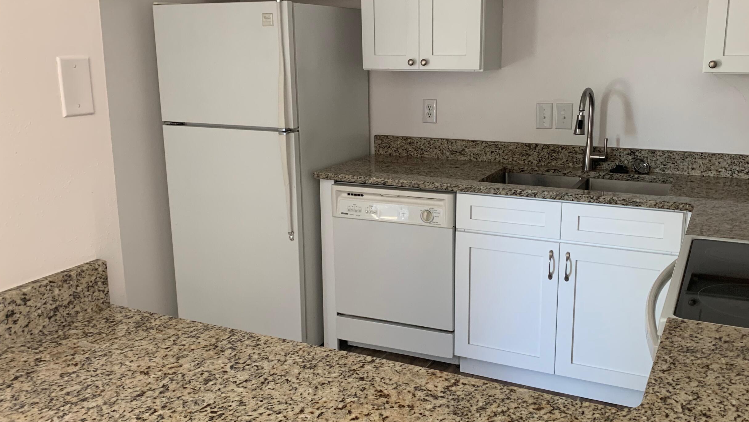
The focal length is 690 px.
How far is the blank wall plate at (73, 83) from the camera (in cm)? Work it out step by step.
Edge pixels: (72, 57), (78, 115)
Real size ≈ 12.6 cm
Size in pixels = √((78 − 72)² + (115 − 57)²) = 58 px
Depth = focal length × real size ÷ size in pixels = 690 × 12.6 ÷ 58 = 149.9 cm
